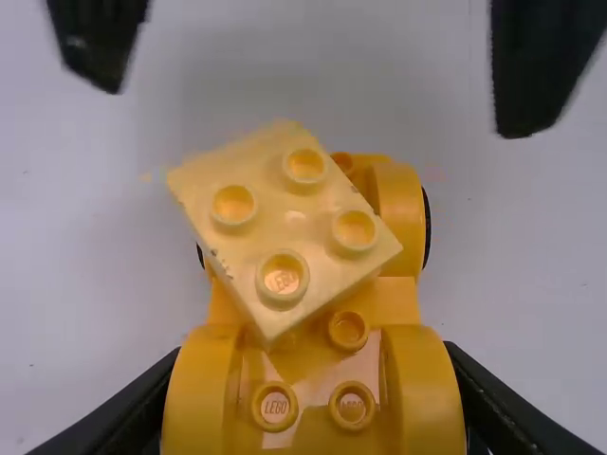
- The pale yellow block at (284, 237) and the point at (56, 271): which one is nearer to the camera?
(A) the point at (56, 271) (B) the pale yellow block at (284, 237)
- (B) the pale yellow block at (284, 237)
- The point at (168, 70) and the point at (101, 178): which one is nearer to the camera?
(A) the point at (101, 178) (B) the point at (168, 70)
- (A) the point at (101, 178)
- The point at (261, 44) and the point at (46, 174): which one is nearer to the camera?
(A) the point at (46, 174) (B) the point at (261, 44)
- (A) the point at (46, 174)
- The point at (494, 307) and the point at (343, 29): which one is nearer to the camera?
(A) the point at (494, 307) (B) the point at (343, 29)
- (A) the point at (494, 307)
- What's the length of the vector from the point at (343, 29) to the pale yellow block at (284, 237)?
(A) 0.216 m (B) 0.150 m
- (B) 0.150 m
- Say how far the point at (56, 271) is from the point at (261, 44).
(A) 0.069 m (B) 0.020 m (C) 0.130 m (D) 0.037 m
- (C) 0.130 m
